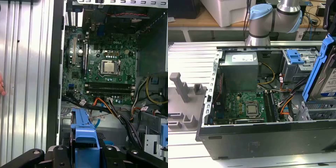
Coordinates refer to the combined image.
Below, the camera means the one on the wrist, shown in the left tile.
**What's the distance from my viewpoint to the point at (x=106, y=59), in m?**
0.466 m

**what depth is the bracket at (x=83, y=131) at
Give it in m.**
0.123 m

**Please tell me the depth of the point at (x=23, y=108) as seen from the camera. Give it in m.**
0.463 m

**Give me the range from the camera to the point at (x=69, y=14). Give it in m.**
0.375 m

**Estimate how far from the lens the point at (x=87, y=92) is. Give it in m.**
0.437 m

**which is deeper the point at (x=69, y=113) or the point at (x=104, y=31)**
the point at (x=104, y=31)

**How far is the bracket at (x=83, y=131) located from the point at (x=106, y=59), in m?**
0.372 m

